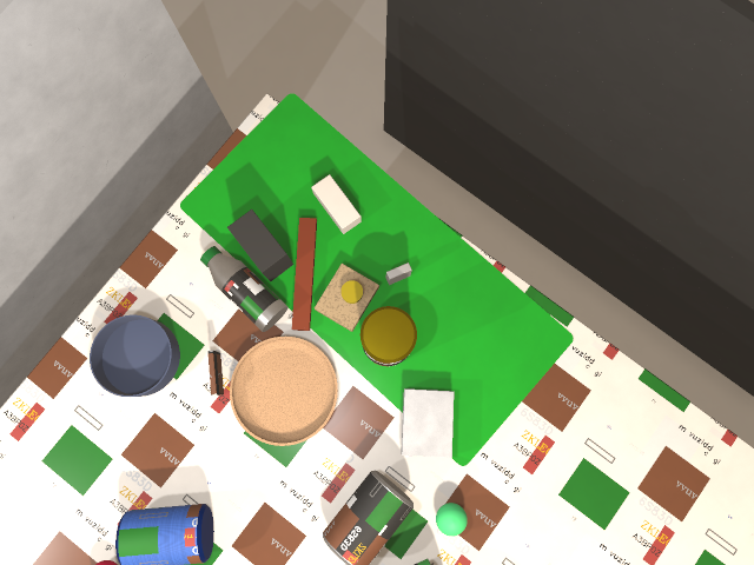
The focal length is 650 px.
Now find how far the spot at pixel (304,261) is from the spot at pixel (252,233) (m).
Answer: 0.093
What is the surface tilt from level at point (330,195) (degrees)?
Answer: 0
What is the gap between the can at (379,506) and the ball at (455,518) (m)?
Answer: 0.035
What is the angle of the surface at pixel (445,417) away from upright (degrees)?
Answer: 90
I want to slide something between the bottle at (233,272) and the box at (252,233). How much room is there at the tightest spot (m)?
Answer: 0.008
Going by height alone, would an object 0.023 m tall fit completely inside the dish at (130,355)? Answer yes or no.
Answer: Yes
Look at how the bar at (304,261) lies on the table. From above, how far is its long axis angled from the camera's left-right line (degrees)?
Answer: 87
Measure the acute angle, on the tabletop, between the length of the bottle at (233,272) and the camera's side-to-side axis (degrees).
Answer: 44
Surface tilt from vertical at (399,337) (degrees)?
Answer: 90
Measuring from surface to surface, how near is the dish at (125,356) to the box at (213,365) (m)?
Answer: 0.051
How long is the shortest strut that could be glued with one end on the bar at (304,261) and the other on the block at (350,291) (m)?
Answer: 0.006
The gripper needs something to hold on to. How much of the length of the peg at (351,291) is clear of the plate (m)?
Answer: 0.014
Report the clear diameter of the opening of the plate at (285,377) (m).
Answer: 0.145
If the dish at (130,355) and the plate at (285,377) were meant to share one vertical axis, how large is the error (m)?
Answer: 0.216
